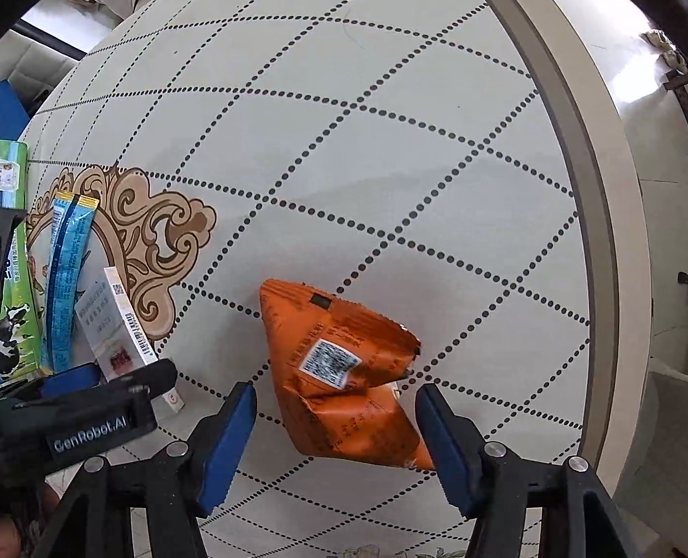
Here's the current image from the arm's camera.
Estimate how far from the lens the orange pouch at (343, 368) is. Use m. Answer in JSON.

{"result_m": 0.089}

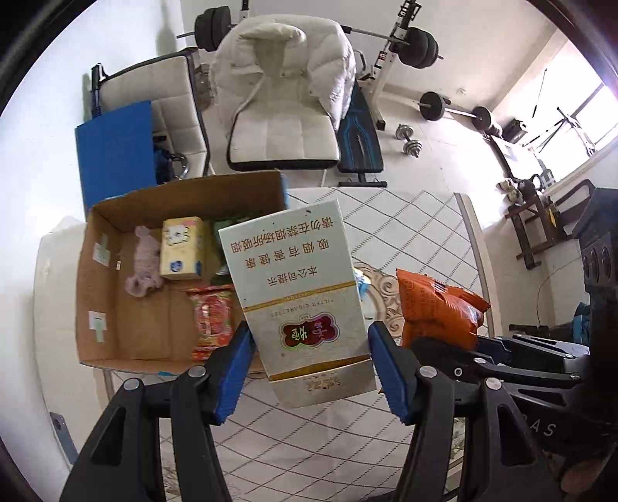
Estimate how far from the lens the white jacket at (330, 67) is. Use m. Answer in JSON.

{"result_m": 0.708}

